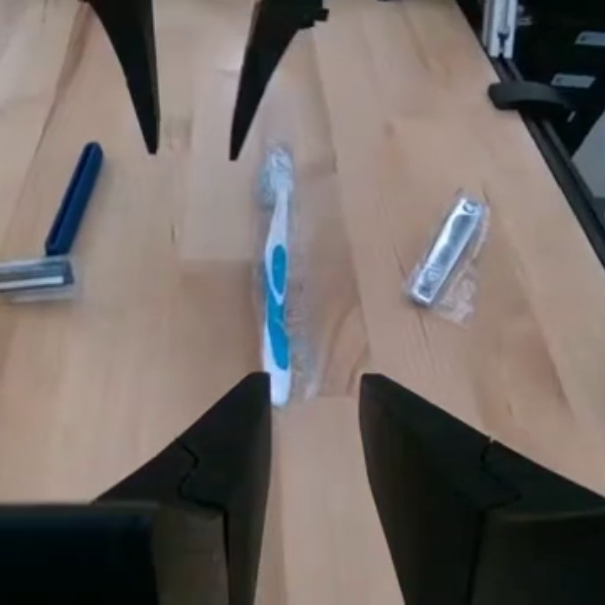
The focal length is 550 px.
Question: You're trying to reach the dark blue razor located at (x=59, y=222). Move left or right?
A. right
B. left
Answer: B

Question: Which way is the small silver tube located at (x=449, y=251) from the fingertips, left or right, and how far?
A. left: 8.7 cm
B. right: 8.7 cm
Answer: B

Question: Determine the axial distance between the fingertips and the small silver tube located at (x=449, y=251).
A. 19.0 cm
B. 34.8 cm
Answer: A

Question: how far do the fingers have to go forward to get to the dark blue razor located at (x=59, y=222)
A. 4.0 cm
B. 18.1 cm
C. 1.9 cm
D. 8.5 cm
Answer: B

